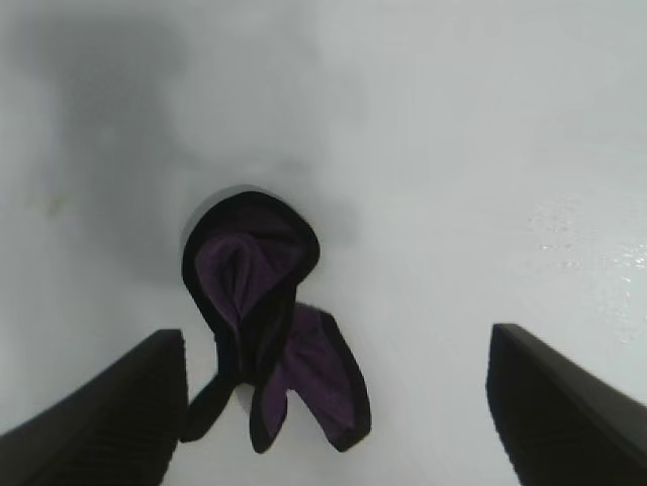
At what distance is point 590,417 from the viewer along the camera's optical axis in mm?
80

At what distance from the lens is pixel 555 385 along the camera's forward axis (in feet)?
0.296

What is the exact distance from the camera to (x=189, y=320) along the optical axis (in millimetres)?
294

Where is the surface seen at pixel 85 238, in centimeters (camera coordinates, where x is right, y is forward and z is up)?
(-13.8, 30.0, -0.4)

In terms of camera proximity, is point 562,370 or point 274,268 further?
point 274,268

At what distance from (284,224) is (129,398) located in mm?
183

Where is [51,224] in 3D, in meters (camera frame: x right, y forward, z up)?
(-0.159, 0.302, 0.004)

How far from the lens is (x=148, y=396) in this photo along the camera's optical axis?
99mm

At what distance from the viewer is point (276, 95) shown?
28.3cm

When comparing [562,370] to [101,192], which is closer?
[562,370]

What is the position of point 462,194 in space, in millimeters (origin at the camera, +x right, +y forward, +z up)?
(71, 272, 19)

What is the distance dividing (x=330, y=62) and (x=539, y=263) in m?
0.152

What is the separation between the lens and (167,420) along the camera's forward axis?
108 mm

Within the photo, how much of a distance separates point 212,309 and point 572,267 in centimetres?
18.6

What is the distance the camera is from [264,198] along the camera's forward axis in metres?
0.280

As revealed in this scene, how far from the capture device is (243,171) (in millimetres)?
287

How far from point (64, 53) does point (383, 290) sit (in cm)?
22.3

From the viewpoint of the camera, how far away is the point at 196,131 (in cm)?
28.9

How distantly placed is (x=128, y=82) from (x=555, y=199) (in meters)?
0.238

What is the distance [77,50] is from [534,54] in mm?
248

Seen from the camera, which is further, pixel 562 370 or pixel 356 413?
pixel 356 413
